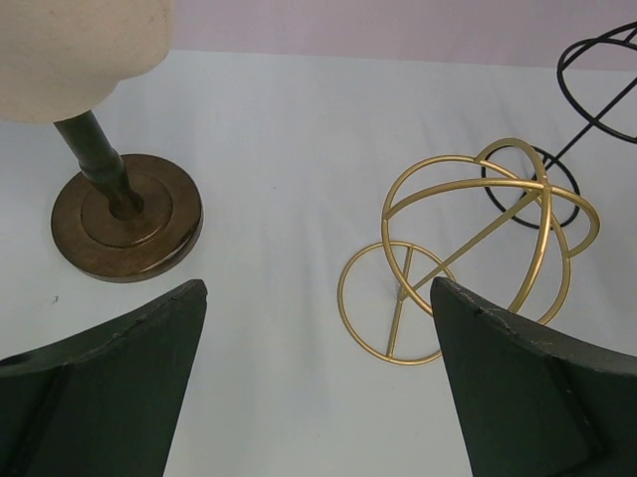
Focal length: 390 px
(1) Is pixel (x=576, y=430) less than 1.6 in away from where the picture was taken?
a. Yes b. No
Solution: b. No
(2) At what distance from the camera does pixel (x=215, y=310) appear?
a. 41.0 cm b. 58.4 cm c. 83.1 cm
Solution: a. 41.0 cm
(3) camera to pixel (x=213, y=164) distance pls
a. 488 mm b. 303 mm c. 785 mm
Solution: a. 488 mm
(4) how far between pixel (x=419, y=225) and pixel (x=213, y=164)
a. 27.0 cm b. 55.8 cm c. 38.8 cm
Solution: a. 27.0 cm
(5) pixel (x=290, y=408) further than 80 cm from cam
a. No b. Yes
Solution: a. No
